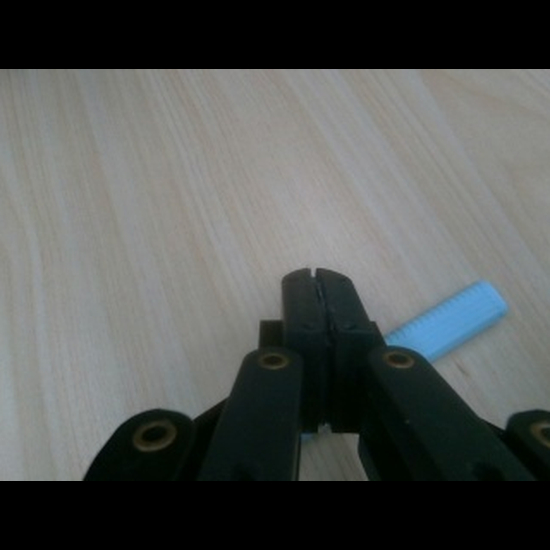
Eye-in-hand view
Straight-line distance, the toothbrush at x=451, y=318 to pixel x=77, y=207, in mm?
131 mm
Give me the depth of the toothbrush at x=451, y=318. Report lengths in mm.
107 mm
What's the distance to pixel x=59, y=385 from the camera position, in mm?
112 mm
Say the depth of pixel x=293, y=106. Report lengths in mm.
145 mm
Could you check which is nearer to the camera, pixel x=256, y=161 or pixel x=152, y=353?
Pixel x=152, y=353
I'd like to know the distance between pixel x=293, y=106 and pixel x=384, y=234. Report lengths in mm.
65 mm
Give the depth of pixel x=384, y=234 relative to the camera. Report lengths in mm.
121 mm
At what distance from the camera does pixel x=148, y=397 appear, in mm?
108 mm
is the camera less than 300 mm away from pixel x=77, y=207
Yes
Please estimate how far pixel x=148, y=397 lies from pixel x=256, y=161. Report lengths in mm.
88 mm
